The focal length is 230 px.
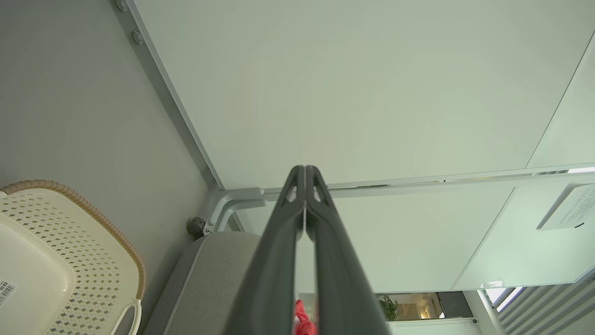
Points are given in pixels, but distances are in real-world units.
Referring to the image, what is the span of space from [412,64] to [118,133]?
76.0 centimetres

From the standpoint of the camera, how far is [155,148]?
0.665 m

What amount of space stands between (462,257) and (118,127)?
4.963 feet

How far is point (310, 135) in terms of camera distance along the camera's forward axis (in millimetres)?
739

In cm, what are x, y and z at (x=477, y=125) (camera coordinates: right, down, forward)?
(54.9, -10.9, 68.1)

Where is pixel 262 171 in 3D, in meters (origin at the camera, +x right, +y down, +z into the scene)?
(-0.130, 0.039, 0.846)

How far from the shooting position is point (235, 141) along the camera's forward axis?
76.5cm

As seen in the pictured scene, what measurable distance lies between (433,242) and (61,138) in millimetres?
1333

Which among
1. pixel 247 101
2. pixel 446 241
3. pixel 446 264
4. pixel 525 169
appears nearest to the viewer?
pixel 247 101

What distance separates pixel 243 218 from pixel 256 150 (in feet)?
1.262

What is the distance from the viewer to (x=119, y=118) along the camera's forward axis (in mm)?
555

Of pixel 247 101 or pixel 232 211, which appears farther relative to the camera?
pixel 232 211

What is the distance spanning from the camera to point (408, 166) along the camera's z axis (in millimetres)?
800

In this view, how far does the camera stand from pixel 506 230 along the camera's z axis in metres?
0.979

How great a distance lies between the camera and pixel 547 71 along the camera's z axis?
0.561 m

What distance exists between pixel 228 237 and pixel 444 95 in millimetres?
746

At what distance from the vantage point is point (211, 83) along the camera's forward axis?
0.641m

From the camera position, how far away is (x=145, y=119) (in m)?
0.637

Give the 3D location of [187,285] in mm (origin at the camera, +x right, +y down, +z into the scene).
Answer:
(-284, 318, 576)

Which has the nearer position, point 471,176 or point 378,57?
point 378,57

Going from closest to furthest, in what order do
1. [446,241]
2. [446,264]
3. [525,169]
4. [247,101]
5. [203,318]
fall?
[203,318], [247,101], [525,169], [446,241], [446,264]

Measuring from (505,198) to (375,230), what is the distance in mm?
516
